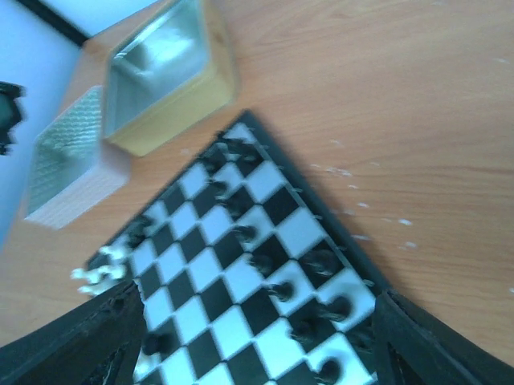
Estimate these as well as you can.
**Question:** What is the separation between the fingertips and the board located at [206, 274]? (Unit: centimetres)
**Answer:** 20.7

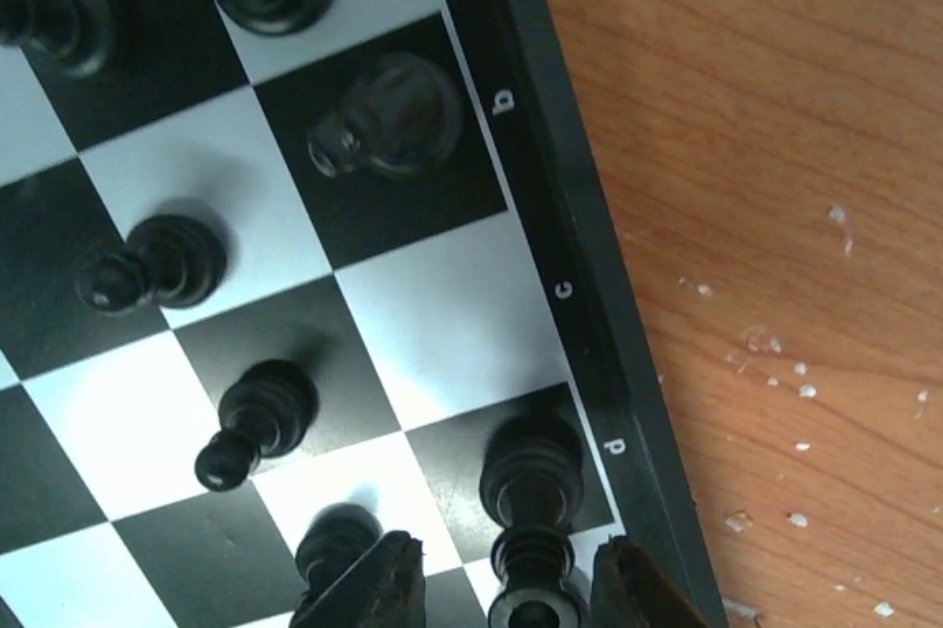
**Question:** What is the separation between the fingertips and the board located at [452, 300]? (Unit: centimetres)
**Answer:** 4.3

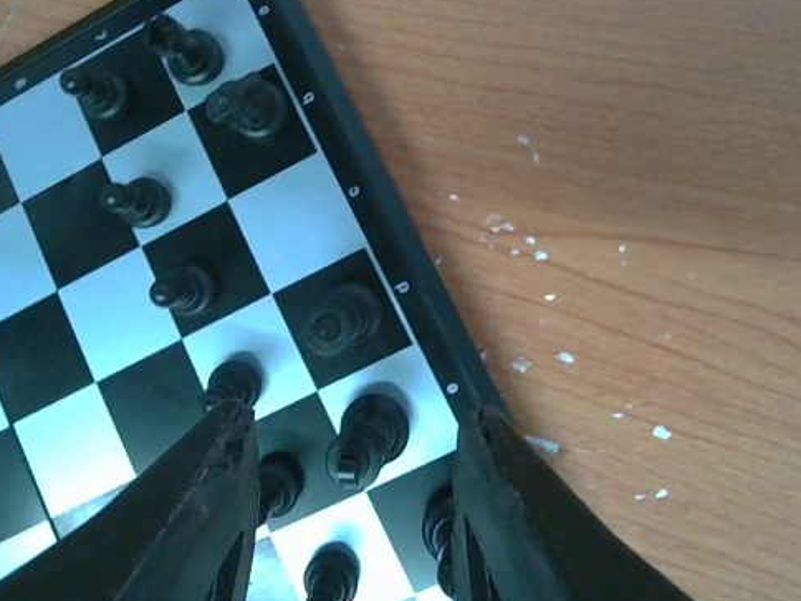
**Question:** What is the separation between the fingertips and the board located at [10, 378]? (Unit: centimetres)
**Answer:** 15.7

